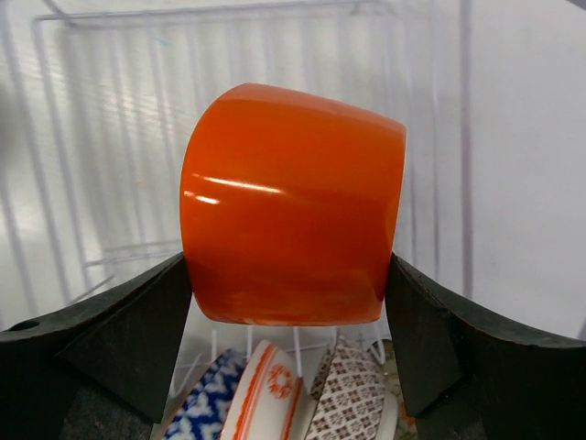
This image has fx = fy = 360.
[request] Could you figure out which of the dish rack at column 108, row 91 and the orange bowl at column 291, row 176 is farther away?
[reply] The dish rack
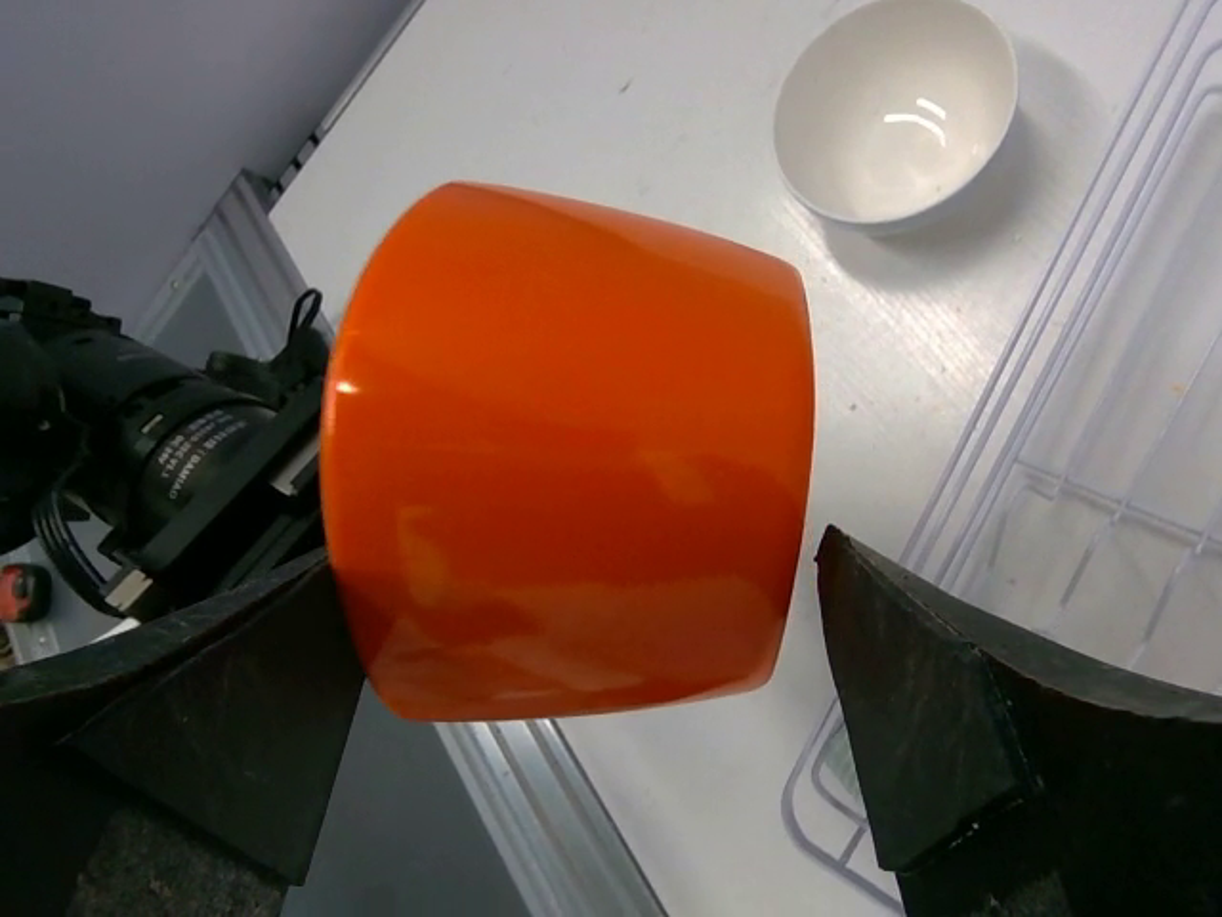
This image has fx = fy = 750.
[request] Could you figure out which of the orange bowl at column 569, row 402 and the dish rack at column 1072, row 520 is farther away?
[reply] The dish rack
